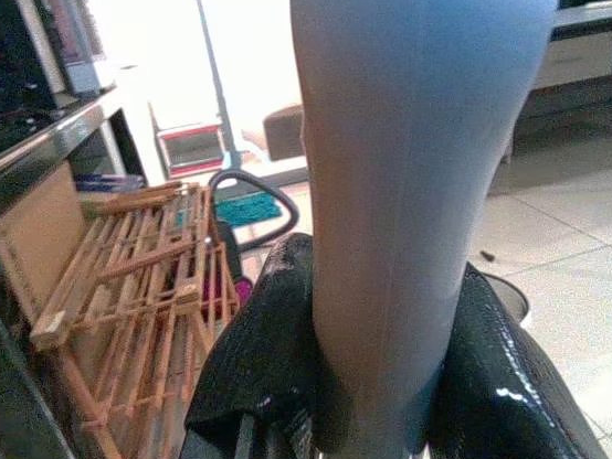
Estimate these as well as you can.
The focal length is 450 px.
far object pixel (34, 8) vs pixel (74, 79): pixel (74, 79)
pixel (69, 350) observed depth: 64 cm
farther object (pixel (40, 53) | pixel (33, 402)): pixel (40, 53)
dist pixel (42, 337) to pixel (69, 350): 6 cm
distance from camera to pixel (42, 337): 59 cm
